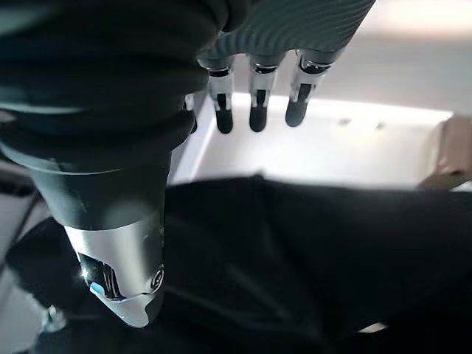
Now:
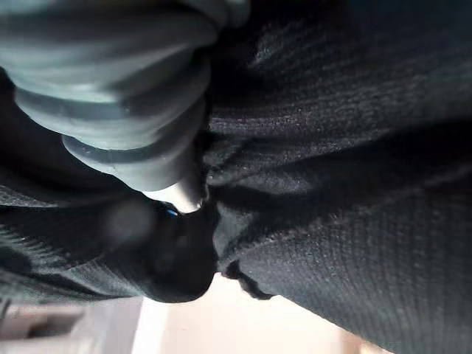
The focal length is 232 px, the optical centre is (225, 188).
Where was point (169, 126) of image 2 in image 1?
moved
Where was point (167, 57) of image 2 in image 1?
moved
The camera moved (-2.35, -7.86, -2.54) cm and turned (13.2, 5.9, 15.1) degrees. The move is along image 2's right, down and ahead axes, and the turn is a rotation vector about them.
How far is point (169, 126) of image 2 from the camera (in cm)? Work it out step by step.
Same point in image 1: it moved, so can't triangulate
Depth: about 6.3 cm
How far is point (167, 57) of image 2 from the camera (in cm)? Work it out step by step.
Same point in image 1: it moved, so can't triangulate
Depth: about 5.2 cm
